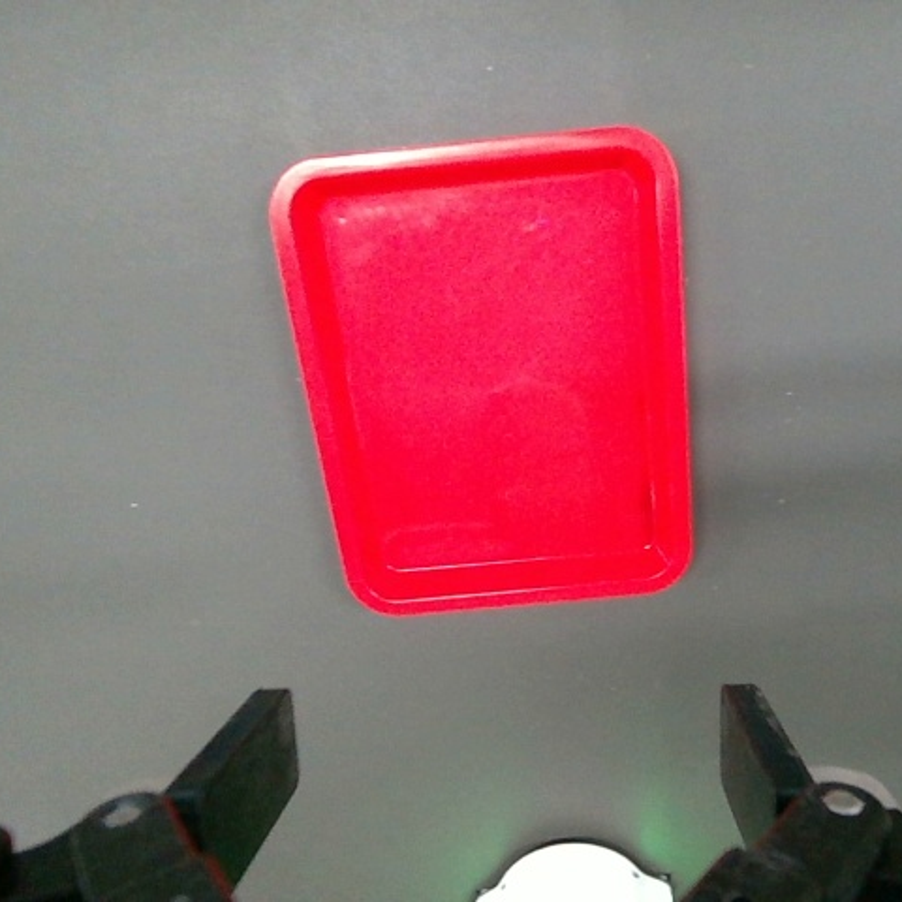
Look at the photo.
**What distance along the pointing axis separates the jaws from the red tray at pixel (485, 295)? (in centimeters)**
Roughly 36.6 cm

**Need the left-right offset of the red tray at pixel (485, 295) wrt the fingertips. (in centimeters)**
Left: 4.0 cm

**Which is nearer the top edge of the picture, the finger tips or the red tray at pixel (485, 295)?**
The red tray at pixel (485, 295)

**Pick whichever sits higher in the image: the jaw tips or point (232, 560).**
Point (232, 560)

